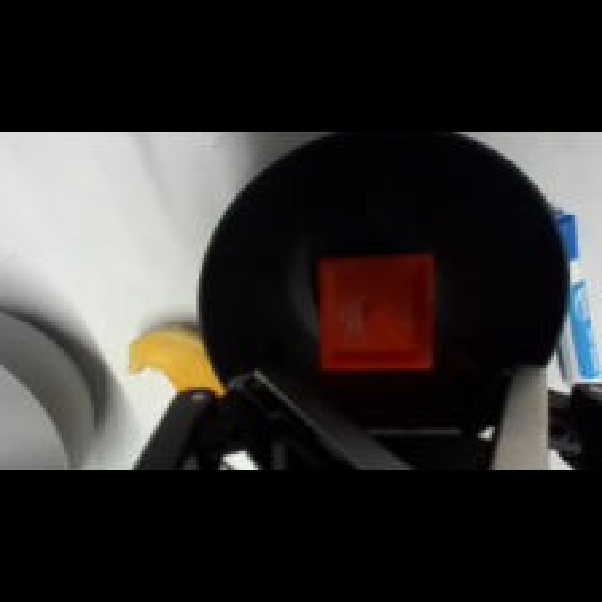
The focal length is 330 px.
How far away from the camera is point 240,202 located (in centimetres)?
13.9

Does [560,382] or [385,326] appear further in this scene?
[560,382]

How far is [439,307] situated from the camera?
0.667 ft

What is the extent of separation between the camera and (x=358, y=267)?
16.1cm

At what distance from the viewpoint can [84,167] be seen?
195 millimetres

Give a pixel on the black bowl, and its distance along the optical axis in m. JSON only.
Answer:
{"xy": [256, 270], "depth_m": 0.183}

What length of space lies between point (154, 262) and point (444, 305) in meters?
0.19

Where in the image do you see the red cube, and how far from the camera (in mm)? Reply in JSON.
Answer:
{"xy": [377, 313], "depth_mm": 165}

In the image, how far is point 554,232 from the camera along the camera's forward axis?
13.7 centimetres

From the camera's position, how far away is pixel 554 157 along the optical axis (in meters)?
0.18

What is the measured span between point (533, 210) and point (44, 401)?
0.26 m

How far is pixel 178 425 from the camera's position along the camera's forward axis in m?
0.09

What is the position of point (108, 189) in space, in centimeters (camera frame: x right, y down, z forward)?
(-11.8, -7.1, 19.8)

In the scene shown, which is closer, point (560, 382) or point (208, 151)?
point (208, 151)

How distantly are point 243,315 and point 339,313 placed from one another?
0.05 m

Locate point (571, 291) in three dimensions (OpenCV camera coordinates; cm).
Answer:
(15.8, -0.8, 19.2)

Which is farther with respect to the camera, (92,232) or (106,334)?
(106,334)

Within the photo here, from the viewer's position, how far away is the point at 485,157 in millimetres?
130
